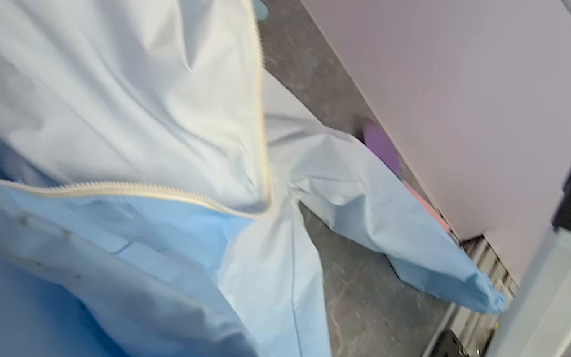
pixel (342, 313) depth (from camera): 0.50m
pixel (366, 178) camera range: 0.49m
distance pixel (363, 188) to pixel (345, 0): 0.34m
pixel (550, 152) camera range: 0.62m
viewer distance to pixel (139, 20): 0.28m
farther from viewpoint pixel (363, 188) vs pixel (345, 0): Pixel (345, 0)
pixel (166, 127) distance to camera: 0.30m
